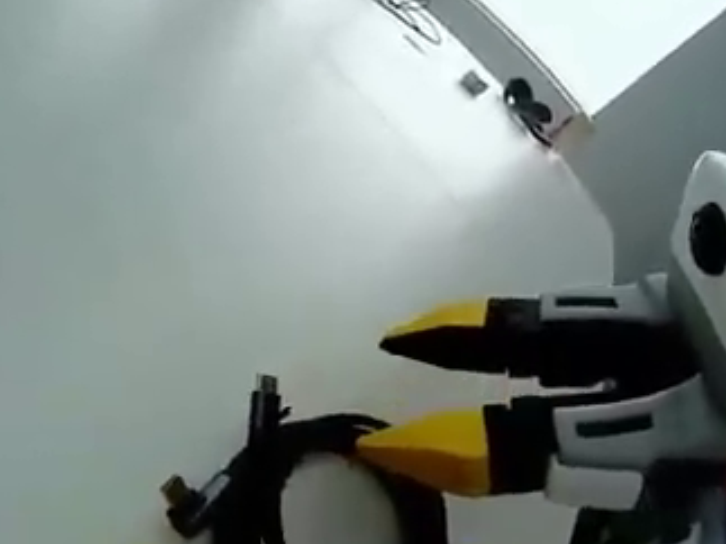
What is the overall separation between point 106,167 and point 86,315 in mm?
80

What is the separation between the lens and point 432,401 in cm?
24.8

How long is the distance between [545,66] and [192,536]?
81.34 inches

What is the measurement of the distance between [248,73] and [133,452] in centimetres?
29.2

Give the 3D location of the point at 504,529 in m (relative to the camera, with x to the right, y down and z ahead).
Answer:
(0.083, 0.139, 0.228)

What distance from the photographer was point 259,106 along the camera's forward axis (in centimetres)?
31.0

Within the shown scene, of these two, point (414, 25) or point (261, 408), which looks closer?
point (261, 408)

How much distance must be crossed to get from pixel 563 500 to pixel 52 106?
0.275m

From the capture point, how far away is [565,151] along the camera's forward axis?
1299mm

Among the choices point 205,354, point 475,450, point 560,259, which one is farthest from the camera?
point 560,259

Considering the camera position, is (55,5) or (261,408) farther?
(55,5)

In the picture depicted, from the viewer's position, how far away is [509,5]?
1783mm

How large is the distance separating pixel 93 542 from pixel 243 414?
0.075 meters

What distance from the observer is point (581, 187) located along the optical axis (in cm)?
129.3

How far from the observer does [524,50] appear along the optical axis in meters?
1.764

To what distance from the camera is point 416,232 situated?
349mm

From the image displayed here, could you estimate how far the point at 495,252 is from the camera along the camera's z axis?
1.439ft

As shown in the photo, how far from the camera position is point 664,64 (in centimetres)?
148.1

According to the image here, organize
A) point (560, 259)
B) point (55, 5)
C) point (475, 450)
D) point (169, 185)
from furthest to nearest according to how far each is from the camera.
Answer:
1. point (560, 259)
2. point (55, 5)
3. point (169, 185)
4. point (475, 450)

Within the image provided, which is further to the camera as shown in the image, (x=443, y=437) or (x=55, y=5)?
(x=55, y=5)

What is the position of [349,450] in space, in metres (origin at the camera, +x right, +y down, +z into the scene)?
(-0.005, 0.073, 0.185)

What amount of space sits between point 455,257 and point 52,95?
0.298 metres

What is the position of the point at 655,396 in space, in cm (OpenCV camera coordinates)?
(9.7, 3.6, 13.1)
